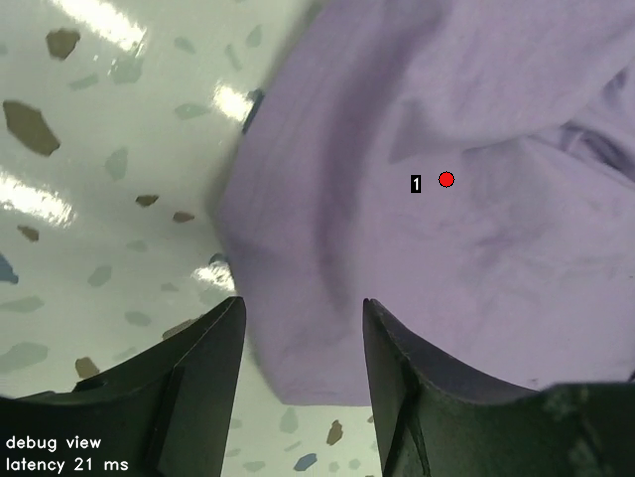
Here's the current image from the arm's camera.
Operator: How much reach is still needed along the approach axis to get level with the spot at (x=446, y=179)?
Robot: It's 95 mm.
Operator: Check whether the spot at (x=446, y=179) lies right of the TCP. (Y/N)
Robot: Y.
